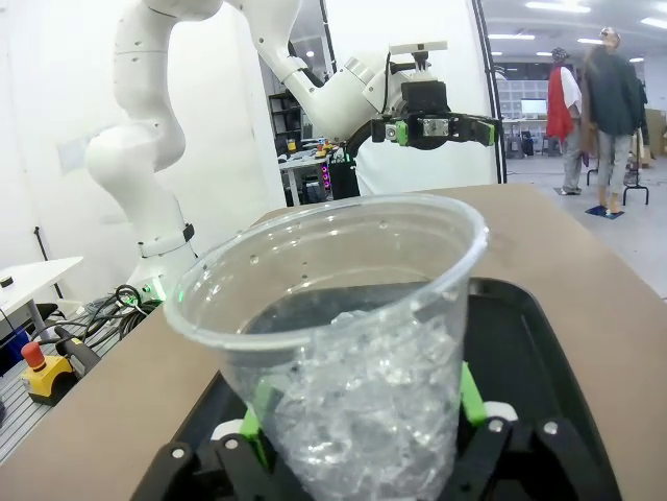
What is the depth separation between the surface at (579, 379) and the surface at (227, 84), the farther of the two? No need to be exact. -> 132 centimeters.
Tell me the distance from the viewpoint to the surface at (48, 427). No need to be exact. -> 25 centimeters.
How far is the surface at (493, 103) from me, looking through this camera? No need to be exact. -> 195 centimeters.
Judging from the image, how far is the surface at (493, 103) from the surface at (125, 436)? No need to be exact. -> 231 centimeters.
